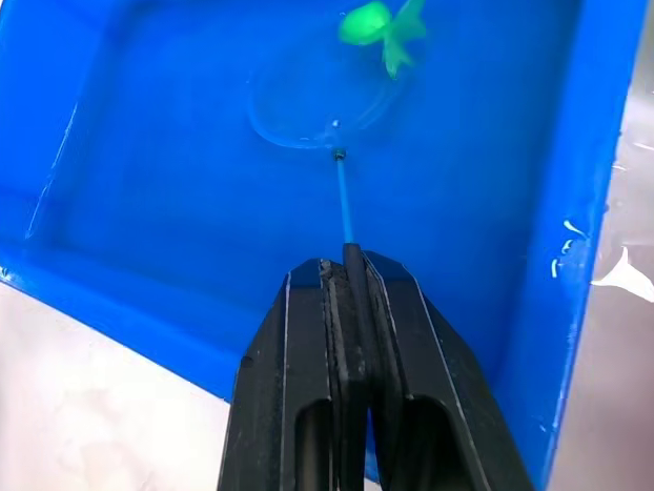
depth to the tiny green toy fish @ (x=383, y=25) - 5.5 inches
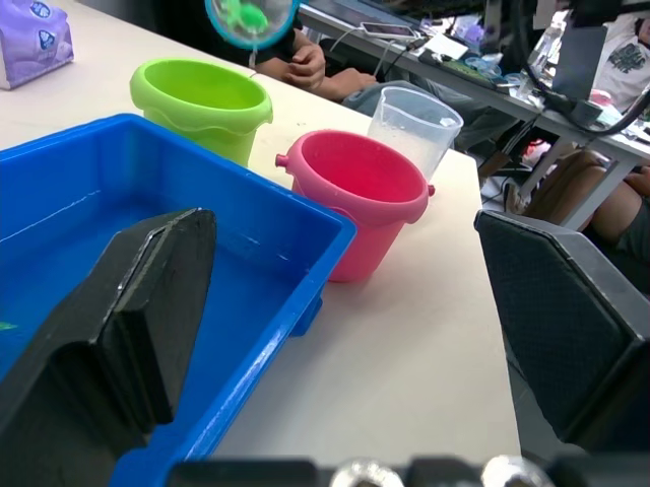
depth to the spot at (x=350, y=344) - 11.3 inches
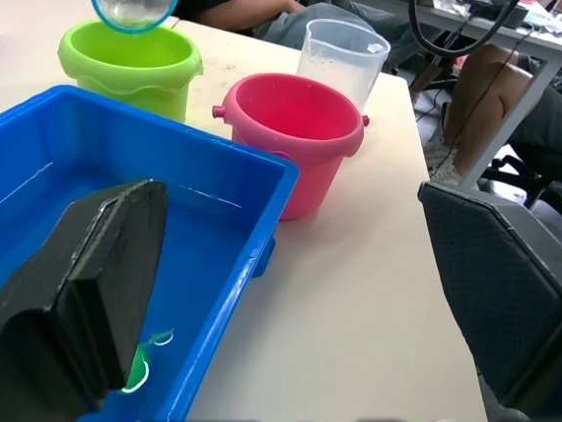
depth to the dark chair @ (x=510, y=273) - 2.6 inches
